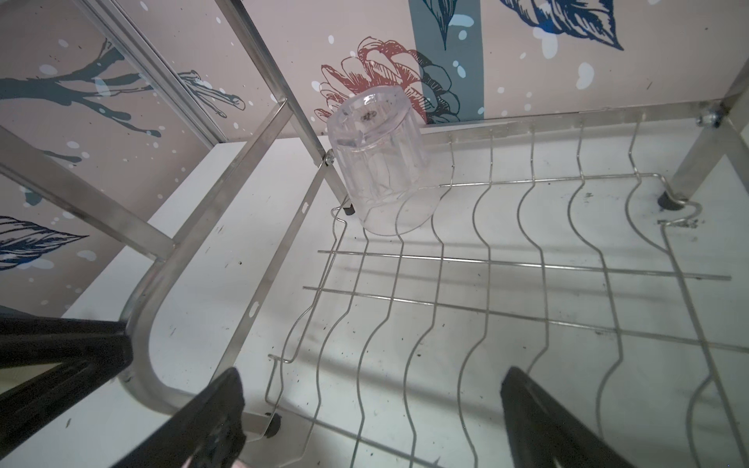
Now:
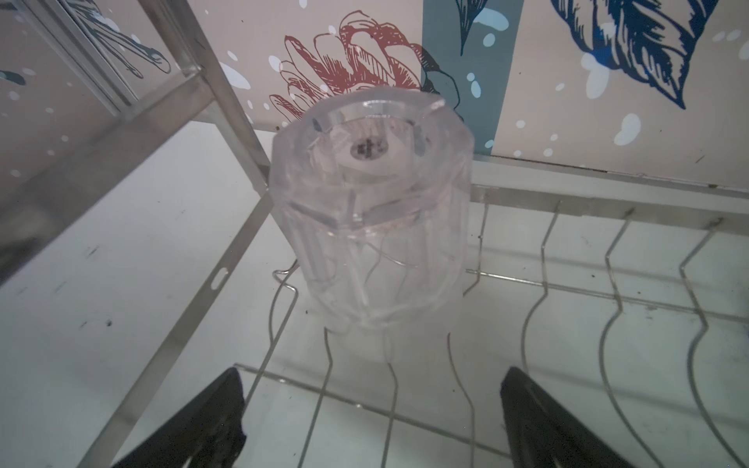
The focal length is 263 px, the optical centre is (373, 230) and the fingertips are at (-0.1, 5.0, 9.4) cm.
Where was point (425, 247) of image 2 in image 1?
[400, 150]
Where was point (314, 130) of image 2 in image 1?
[343, 114]
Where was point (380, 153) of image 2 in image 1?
[373, 116]
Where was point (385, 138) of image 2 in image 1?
[375, 110]
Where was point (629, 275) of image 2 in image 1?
[589, 165]
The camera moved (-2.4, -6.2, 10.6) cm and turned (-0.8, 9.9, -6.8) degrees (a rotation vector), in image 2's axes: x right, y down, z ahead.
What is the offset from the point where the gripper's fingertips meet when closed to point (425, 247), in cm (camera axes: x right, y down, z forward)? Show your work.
Same point in image 1: (400, 150)
Lens distortion: small, but non-square pixels can throw off triangulation
Depth by eye ≈ 8.9 cm
Right of the camera = (x - centre x) × depth / focal length = (425 - 373) × 8.9 / 263 = 1.8 cm
Down from the camera = (y - centre y) × depth / focal length = (247 - 230) × 8.9 / 263 = 0.6 cm
From the fingertips = (right, down, depth) - fingertips = (1.8, 0.6, 8.9) - (-0.1, 5.0, 9.4) = (1.9, -4.4, -0.5) cm
Would the fingertips close on that exact spot? no
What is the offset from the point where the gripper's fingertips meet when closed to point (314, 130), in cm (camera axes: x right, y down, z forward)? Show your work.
Same point in image 1: (343, 114)
Lens distortion: small, but non-square pixels can throw off triangulation
Depth by eye ≈ 9.4 cm
Right of the camera ≈ -2.1 cm
Down from the camera ≈ -3.4 cm
From the fingertips = (right, down, depth) - fingertips = (-2.1, -3.4, 9.4) - (-0.1, 5.0, 9.4) = (-2.0, -8.4, 0.0) cm
Would the fingertips close on that exact spot? no
